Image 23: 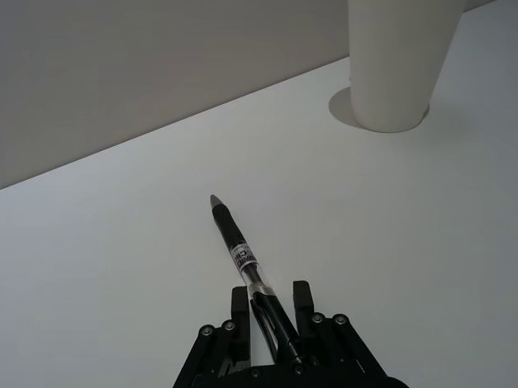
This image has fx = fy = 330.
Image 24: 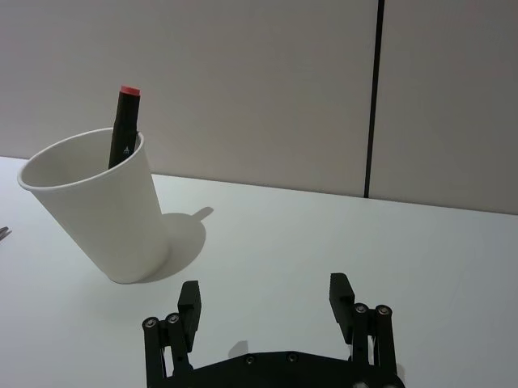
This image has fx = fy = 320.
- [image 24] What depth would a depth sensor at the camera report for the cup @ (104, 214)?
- 23.1 centimeters.
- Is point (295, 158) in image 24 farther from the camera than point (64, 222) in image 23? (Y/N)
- Y.
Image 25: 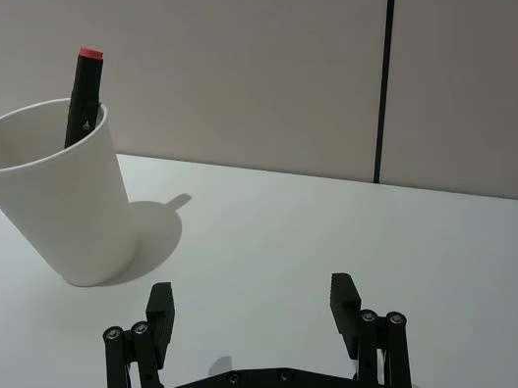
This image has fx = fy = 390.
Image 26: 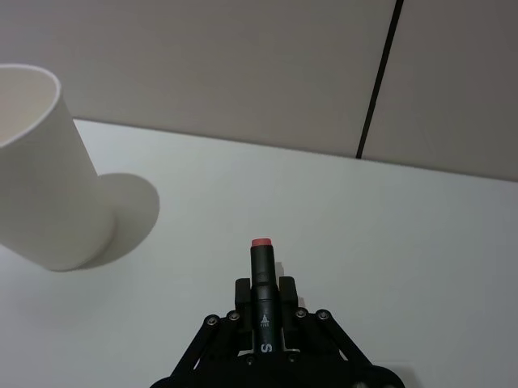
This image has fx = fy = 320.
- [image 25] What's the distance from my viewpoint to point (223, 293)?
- 28.1 centimeters.
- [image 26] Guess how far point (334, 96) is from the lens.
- 24.3 centimeters.
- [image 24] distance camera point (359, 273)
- 27.1 centimeters.
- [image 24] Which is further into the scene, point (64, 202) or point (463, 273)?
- Point (463, 273).
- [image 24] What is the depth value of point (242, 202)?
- 35.9 centimeters.
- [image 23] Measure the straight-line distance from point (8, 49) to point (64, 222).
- 13.4 centimeters.
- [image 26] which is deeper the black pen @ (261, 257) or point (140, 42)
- Point (140, 42).
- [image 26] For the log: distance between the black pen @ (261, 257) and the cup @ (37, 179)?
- 11.9 centimeters.
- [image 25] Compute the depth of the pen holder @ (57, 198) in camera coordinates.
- 22.5 centimeters.
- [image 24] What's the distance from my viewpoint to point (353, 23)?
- 24.4 centimeters.
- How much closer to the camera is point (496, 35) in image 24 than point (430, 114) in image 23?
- 7.7 centimeters.
